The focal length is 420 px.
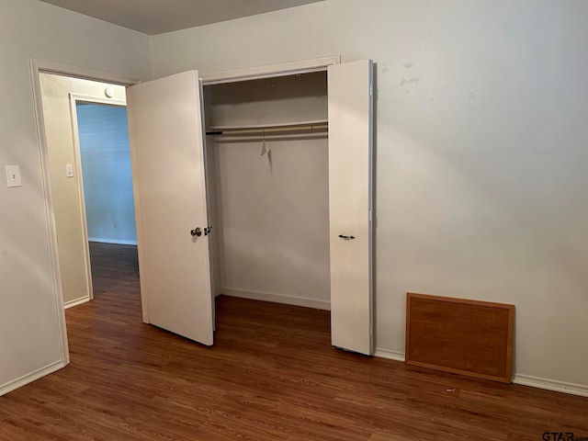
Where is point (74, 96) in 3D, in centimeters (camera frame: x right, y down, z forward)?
(-226, -129, 437)

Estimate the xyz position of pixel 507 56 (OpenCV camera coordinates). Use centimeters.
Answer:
(125, -96, 247)

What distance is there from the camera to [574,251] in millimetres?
2461

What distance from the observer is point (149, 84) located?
3.35 metres

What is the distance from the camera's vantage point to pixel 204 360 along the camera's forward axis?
3.09 metres

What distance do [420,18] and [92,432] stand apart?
3088 millimetres

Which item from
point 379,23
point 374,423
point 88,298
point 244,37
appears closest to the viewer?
point 374,423

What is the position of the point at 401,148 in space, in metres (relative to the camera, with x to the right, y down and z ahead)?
(0.71, -0.48, 2.82)

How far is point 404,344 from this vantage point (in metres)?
3.00

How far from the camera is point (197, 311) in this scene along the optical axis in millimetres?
3324

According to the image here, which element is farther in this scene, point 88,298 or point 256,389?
point 88,298

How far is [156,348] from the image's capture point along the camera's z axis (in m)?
3.30

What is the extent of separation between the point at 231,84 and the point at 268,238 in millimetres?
1590

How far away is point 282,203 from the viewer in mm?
4184

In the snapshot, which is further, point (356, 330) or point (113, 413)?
point (356, 330)

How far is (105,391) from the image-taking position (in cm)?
270

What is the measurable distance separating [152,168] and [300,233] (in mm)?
1503

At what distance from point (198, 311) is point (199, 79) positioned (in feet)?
5.96

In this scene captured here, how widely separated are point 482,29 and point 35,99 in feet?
9.40

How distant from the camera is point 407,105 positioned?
2768 mm

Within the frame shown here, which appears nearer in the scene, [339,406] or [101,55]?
[339,406]

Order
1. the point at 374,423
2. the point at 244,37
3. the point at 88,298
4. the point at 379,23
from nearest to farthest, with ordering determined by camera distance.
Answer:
the point at 374,423, the point at 379,23, the point at 244,37, the point at 88,298

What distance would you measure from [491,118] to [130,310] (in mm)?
3544
